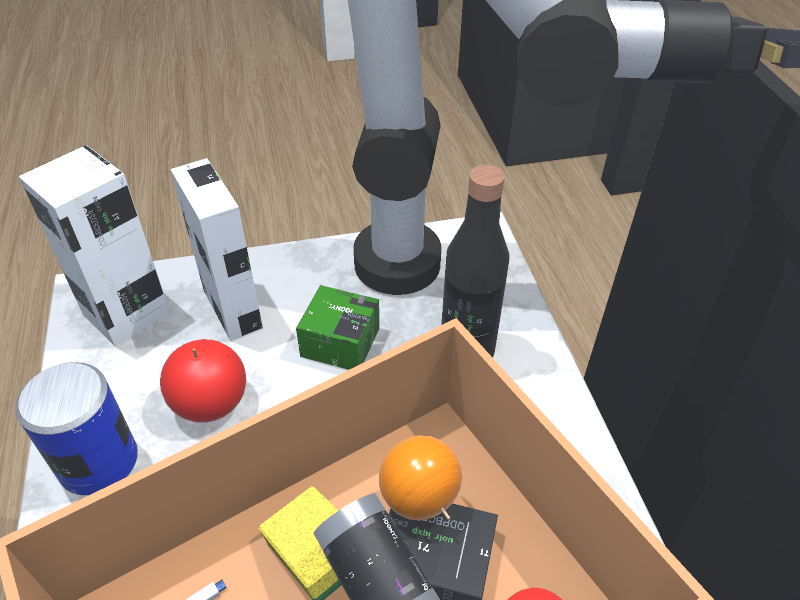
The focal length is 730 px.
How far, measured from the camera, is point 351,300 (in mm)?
773

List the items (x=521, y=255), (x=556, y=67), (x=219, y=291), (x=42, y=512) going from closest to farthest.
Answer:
1. (x=556, y=67)
2. (x=42, y=512)
3. (x=219, y=291)
4. (x=521, y=255)

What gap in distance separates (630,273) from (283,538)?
2.215 feet

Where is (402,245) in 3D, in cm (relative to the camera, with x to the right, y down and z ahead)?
(0.3, -6.1, 81.4)

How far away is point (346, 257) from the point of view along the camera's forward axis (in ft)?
2.92

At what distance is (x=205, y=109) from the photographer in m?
2.73

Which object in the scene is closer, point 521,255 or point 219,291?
point 219,291

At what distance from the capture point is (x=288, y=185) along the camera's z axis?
241.4 centimetres

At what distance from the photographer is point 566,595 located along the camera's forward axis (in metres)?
0.61

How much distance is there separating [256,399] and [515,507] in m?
0.28

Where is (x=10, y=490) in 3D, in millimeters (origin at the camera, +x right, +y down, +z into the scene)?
(-881, 431, 1647)

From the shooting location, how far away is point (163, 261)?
2.894 feet

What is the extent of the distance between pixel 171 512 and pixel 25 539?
0.11 meters

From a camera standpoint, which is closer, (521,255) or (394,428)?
(394,428)

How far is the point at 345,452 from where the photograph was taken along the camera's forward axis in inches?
27.14

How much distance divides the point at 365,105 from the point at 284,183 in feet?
5.79

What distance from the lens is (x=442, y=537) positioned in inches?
23.95
